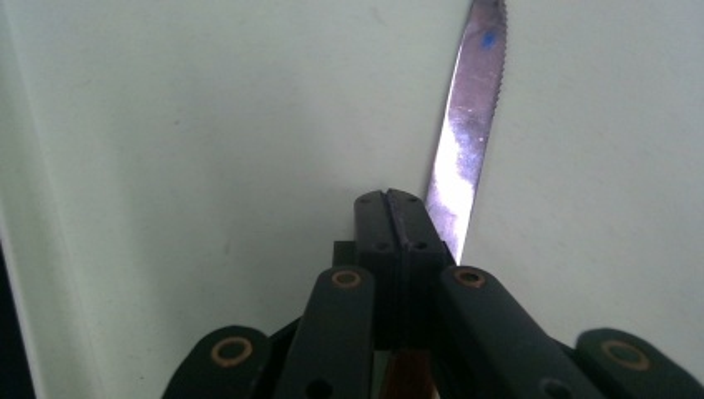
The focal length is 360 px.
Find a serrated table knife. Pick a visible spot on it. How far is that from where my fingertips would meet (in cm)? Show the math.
Where the fingertips would meet: at (380, 220), depth ~ 11.2 cm
Serrated table knife: at (464, 125), depth ~ 11.4 cm
Forward = object depth - fingertip depth = 11.4 - 11.2 = 0.2 cm
Right of the fingertips ~ 2.7 cm
Down from the fingertips ~ -3.0 cm
Total distance = sqrt(forward**2 + right**2 + down**2) = sqrt(0.2**2 + 2.7**2 + (-3.0)**2) = 4.0 cm
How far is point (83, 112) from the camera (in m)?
0.129
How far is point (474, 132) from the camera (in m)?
0.113
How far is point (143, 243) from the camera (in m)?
0.120
